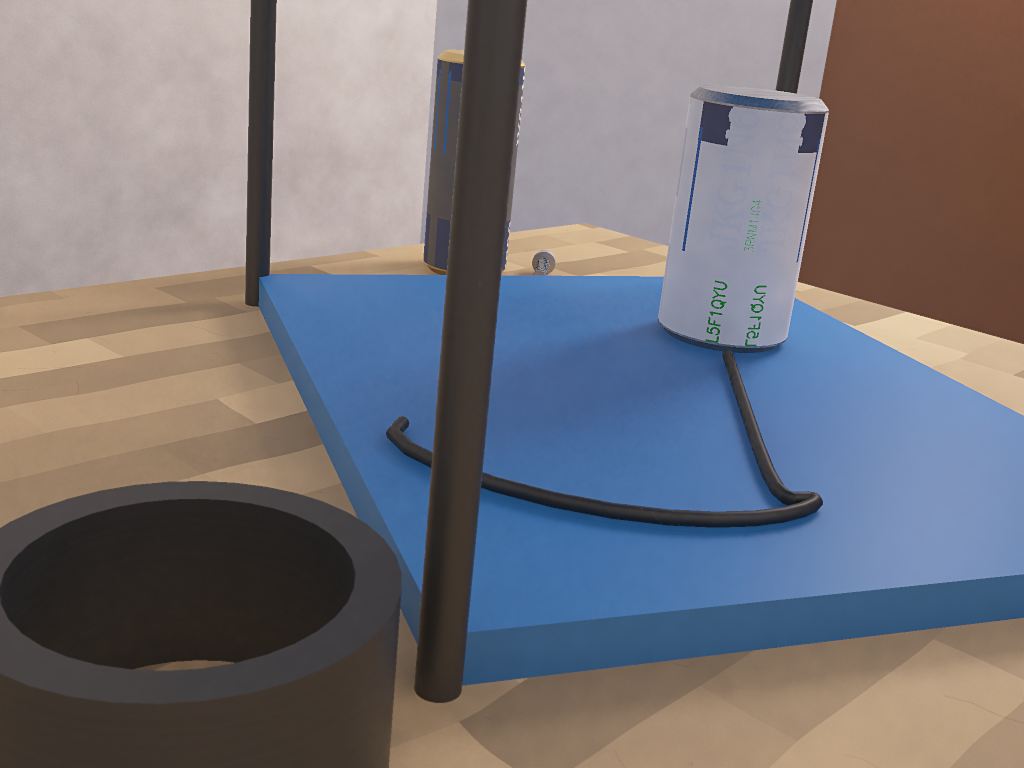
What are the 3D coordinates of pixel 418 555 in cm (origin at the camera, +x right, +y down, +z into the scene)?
(-2.8, 5.1, 34.1)

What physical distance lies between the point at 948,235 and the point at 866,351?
55.4 cm

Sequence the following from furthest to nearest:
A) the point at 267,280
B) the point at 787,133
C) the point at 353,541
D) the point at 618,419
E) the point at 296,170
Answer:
the point at 296,170, the point at 267,280, the point at 787,133, the point at 618,419, the point at 353,541

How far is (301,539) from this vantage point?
29.0 cm

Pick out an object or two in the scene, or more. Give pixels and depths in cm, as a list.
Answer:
- bolt (543, 263): 72.6 cm

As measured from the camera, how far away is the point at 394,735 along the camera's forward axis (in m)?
0.287

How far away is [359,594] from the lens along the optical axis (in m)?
0.256

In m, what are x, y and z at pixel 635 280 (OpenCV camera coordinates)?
(0.074, -0.062, 0.686)

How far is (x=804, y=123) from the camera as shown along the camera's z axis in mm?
529

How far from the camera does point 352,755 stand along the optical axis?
0.804ft

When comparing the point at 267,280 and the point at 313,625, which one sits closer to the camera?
the point at 313,625

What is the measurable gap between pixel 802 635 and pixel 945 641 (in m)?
0.049

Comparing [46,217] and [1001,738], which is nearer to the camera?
[1001,738]

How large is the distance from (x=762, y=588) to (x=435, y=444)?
121 millimetres

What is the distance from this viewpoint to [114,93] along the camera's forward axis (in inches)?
32.18

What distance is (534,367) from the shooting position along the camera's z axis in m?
0.515

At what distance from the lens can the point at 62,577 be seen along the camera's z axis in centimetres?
27.7

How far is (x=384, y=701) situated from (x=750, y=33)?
3080mm
